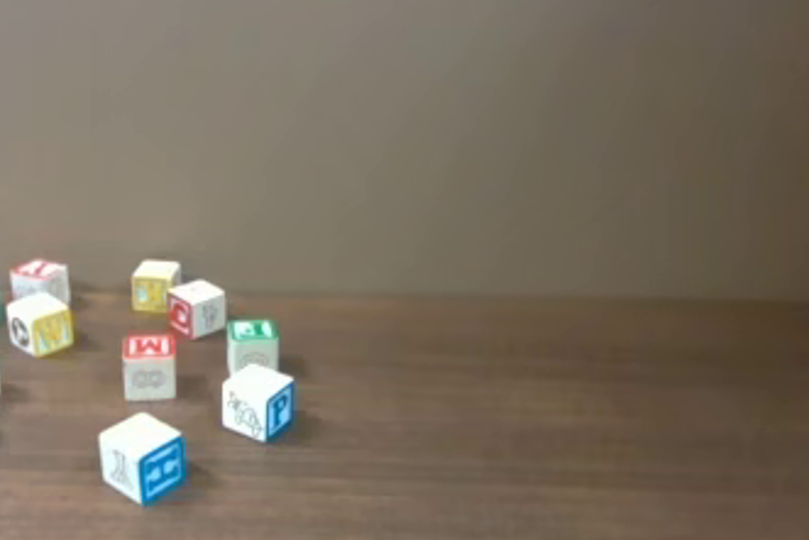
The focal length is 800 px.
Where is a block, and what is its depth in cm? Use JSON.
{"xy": [140, 443], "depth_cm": 39.4}
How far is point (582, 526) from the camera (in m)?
0.40
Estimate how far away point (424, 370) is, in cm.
53.7
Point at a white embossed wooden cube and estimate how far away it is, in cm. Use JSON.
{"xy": [145, 348], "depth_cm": 48.4}
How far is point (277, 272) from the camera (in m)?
0.64
